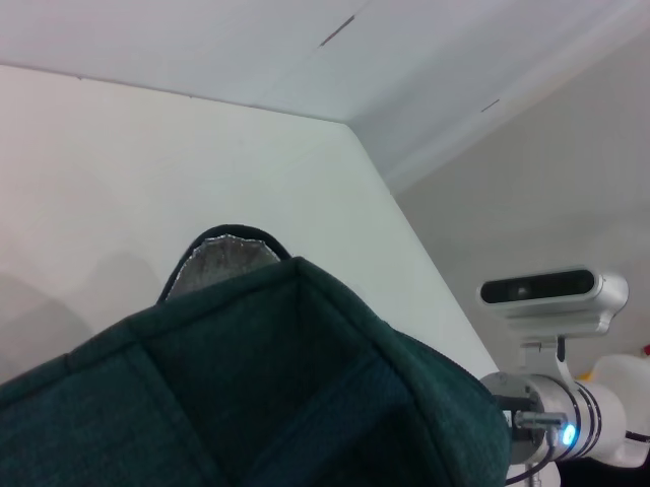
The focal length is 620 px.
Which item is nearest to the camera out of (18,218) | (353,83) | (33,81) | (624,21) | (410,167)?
(18,218)

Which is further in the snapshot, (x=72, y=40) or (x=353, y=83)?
(x=353, y=83)

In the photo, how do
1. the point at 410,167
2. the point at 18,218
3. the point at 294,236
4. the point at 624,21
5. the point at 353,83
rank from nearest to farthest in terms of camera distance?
the point at 18,218 < the point at 294,236 < the point at 353,83 < the point at 624,21 < the point at 410,167

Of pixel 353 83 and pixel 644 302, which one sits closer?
pixel 353 83

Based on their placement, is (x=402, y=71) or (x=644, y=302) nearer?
(x=402, y=71)

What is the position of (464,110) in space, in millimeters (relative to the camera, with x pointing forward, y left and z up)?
(1060, -250, 233)

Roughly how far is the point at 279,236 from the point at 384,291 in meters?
0.176

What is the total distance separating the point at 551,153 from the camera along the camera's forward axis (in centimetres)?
124.6

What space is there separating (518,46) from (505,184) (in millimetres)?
448

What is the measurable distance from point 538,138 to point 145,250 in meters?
1.022

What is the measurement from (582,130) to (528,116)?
105mm

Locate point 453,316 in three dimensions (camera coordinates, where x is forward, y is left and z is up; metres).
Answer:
(0.838, -0.183, -0.095)

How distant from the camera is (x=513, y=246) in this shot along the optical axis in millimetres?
1312

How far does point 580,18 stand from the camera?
896 millimetres

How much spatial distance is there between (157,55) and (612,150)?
1016mm

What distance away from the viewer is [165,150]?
49.6 cm

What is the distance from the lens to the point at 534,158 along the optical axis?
1.257 meters

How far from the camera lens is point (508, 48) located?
861 millimetres

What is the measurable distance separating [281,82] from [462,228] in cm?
79.3

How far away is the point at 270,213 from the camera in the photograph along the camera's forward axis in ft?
1.903

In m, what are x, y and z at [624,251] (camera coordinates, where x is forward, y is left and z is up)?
(1.263, -0.618, -0.010)

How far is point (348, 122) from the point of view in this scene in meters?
0.855

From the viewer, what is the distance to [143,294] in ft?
1.282
